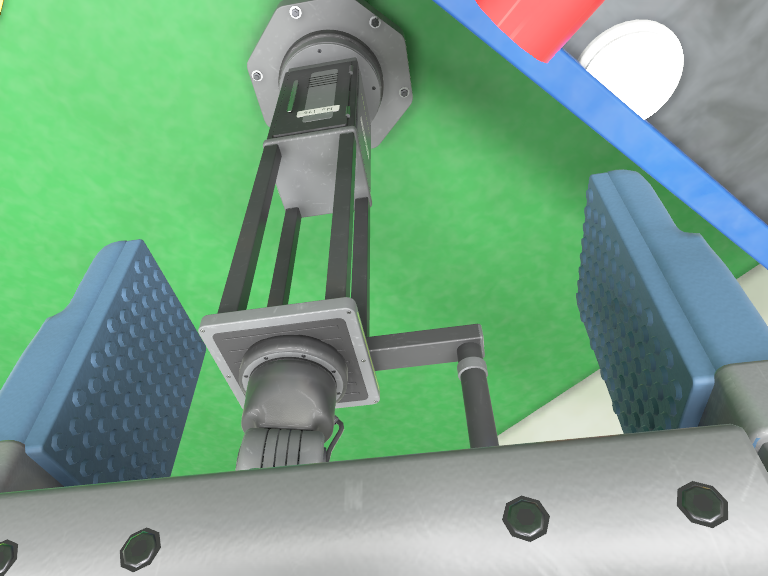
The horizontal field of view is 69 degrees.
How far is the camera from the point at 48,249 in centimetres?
173.5

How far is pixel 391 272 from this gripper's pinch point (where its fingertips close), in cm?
168.9

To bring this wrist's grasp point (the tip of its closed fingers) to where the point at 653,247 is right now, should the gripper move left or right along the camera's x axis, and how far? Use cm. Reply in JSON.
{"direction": "right", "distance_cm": 4.8}

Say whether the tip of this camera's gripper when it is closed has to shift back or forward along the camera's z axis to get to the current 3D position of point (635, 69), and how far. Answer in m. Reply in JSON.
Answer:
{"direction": "forward", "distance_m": 0.373}

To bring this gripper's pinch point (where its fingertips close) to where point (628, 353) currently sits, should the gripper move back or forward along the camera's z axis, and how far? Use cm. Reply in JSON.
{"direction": "back", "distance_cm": 3.0}

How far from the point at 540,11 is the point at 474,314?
68.34 inches

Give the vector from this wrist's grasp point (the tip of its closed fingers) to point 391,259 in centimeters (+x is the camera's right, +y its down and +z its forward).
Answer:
(2.6, -8.6, 165.1)

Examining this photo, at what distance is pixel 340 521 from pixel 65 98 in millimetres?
1638

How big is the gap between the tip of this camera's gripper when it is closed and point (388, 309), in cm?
180.6

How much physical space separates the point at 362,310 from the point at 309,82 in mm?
558

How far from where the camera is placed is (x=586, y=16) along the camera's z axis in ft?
0.867

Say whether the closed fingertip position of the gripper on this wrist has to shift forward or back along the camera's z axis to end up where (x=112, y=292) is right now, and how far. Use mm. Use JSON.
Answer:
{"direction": "back", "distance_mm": 20}

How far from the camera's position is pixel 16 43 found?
1.315 meters

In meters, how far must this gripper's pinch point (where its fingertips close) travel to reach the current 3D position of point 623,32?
0.466

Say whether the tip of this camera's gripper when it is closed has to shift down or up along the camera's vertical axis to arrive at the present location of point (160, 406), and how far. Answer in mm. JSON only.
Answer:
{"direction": "down", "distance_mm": 29}

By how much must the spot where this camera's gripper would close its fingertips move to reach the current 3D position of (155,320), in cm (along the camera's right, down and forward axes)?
(-4.7, 1.1, -0.7)

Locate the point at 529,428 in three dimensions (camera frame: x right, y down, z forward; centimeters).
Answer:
(60.6, 58.6, 234.8)

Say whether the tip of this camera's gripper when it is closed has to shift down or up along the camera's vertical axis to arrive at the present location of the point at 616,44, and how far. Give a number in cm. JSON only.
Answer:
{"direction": "up", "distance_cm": 20.7}

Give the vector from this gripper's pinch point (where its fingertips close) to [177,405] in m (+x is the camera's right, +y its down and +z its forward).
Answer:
(-0.044, 0.030, -0.003)

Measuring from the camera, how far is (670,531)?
5.6cm
